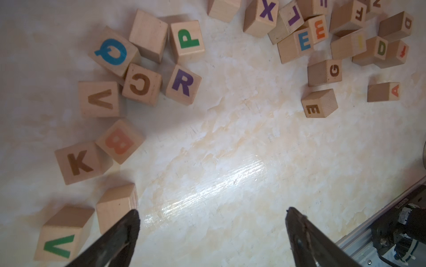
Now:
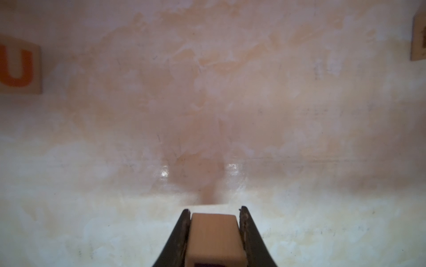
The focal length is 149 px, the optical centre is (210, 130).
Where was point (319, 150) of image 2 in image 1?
[283, 173]
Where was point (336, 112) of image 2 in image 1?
[284, 152]
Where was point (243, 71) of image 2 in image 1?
[237, 152]
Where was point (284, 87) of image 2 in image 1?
[258, 151]
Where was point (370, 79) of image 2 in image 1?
[293, 132]
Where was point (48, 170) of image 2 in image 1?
[147, 249]
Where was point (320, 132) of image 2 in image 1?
[281, 164]
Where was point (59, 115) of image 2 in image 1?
[149, 215]
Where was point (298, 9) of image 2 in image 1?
[253, 116]
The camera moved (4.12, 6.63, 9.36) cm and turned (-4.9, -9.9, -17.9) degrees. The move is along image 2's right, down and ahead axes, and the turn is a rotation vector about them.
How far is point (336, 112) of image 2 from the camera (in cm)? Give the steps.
Same point in image 1: (284, 152)
Lens distortion: small
Without the rotation = (284, 152) rotated by (4.9, 9.9, 17.9) degrees = (308, 169)
Disparity in y = 169 - 112 = 57 px
Pixels from centre = 169 - 130 = 39 px
Depth = (focal length · move down - pixels from centre · move ahead) / disparity = (149 · 6.63 - 39 · 9.36) / 57 = (987.87 - 365.04) / 57 = 622.83 / 57 = 10.9 cm
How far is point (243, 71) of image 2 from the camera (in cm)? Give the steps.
Same point in image 1: (237, 152)
Lens distortion: small
Without the rotation = (237, 152) rotated by (4.9, 9.9, 17.9) degrees = (257, 151)
Disparity in y = 151 - 71 = 80 px
Pixels from centre = 151 - 130 = 21 px
Depth = (focal length · move down - pixels from centre · move ahead) / disparity = (149 · 6.63 - 21 · 9.36) / 80 = (987.87 - 196.56) / 80 = 791.31 / 80 = 9.9 cm
